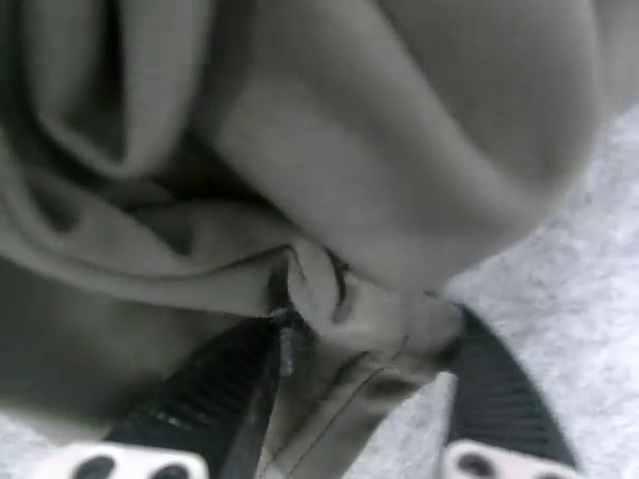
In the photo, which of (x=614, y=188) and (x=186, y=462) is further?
(x=614, y=188)

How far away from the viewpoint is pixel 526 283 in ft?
0.374

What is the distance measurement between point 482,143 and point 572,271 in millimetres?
41

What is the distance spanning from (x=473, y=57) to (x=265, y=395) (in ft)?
0.284

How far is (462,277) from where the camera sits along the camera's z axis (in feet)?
0.369

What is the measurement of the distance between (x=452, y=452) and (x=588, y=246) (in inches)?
2.50

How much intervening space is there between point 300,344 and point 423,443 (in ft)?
0.178

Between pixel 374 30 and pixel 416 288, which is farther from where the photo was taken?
pixel 416 288

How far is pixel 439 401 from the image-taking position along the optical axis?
132 mm

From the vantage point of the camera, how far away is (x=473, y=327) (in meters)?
0.112

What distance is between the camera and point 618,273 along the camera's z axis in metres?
0.112

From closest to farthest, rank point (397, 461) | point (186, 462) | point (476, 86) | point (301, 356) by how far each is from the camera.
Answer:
point (186, 462), point (476, 86), point (301, 356), point (397, 461)

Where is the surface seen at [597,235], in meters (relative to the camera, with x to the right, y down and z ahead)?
(0.064, -0.001, 0.108)

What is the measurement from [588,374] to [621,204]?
0.166ft

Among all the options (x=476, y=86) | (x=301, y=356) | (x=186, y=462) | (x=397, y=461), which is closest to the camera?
(x=186, y=462)

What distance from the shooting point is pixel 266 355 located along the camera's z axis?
4.25 inches

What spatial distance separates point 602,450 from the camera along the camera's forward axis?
14.0cm

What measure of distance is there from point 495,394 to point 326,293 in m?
0.044

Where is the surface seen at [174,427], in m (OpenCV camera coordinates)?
(-0.028, 0.034, 0.082)

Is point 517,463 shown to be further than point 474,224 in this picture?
No

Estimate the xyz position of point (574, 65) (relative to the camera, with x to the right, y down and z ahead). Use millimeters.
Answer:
(49, -35, 89)

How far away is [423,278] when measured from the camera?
0.111 meters

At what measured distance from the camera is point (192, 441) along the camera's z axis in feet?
0.265
